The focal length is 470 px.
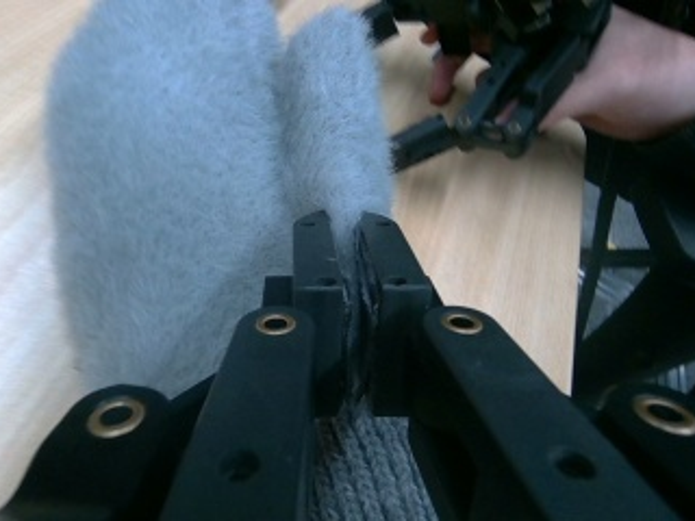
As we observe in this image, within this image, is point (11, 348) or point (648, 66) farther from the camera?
point (648, 66)

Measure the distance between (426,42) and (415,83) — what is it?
0.099ft

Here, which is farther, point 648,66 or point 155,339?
point 648,66

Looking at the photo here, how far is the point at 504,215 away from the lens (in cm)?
28.1

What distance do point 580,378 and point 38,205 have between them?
1.547ft

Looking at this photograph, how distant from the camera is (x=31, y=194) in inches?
6.85

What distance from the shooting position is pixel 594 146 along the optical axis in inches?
14.24

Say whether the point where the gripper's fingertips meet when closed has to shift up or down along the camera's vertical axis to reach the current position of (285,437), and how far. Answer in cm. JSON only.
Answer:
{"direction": "down", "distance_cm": 2.5}

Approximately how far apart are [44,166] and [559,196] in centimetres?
28.9

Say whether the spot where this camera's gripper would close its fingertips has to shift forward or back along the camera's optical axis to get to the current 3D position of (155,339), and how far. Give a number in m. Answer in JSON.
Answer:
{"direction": "forward", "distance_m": 0.032}

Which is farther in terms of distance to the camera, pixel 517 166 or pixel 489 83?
pixel 517 166

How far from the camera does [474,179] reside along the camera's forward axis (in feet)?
0.944

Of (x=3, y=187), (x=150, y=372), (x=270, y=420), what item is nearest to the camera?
(x=270, y=420)

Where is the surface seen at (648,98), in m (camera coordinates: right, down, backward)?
(0.154, -0.083, -0.253)

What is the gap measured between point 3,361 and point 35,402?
1.8cm

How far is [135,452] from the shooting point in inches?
2.07

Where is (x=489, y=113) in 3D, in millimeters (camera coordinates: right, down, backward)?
(66, -69, -226)

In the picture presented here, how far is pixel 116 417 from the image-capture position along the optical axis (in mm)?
60

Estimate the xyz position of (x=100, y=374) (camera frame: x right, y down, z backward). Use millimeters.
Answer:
(-77, 36, -142)

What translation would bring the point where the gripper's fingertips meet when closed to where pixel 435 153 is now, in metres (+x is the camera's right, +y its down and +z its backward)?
(0.047, -0.049, -0.131)

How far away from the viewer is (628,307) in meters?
0.413

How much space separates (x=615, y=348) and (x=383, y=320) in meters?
0.417

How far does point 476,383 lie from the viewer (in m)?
0.063

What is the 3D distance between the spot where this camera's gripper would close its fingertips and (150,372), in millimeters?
72

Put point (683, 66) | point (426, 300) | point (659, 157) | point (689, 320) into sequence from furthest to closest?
point (689, 320) → point (659, 157) → point (683, 66) → point (426, 300)

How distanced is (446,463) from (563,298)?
0.215m

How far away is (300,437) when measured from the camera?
0.054 metres
